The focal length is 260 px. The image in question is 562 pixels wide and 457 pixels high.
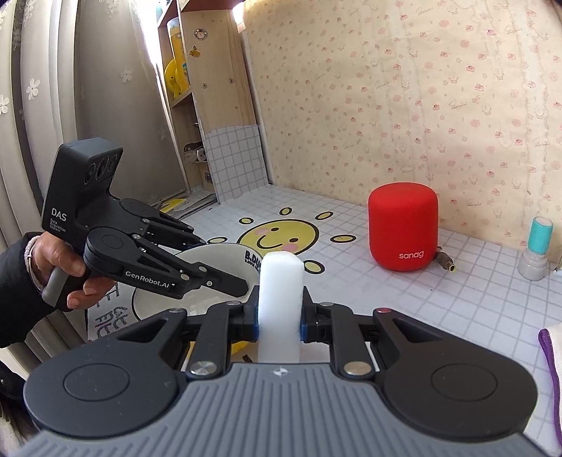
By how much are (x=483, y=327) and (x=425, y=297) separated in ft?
0.223

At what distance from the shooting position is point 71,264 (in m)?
0.172

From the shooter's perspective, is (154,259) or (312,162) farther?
(312,162)

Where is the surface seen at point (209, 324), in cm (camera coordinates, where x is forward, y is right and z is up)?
(7.6, -2.2, -3.0)

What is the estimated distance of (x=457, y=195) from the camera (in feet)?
0.929

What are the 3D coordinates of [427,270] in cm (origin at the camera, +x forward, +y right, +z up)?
(25.0, 15.7, -4.4)

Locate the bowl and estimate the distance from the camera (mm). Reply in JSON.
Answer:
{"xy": [228, 255], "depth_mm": 244}

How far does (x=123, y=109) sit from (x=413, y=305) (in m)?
0.701

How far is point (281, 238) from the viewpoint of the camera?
37.6cm

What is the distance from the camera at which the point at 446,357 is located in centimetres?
5.3

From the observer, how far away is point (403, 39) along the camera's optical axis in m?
0.236

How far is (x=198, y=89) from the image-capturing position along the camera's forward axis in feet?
1.533

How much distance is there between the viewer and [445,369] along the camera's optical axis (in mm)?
49

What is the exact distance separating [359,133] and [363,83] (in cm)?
8.0

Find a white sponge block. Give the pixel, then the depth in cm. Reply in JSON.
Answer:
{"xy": [281, 278], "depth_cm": 9.9}

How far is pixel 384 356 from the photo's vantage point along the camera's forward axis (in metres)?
0.069

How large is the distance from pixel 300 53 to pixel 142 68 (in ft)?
1.384

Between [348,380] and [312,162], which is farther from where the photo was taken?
[312,162]

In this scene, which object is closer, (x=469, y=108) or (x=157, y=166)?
(x=469, y=108)
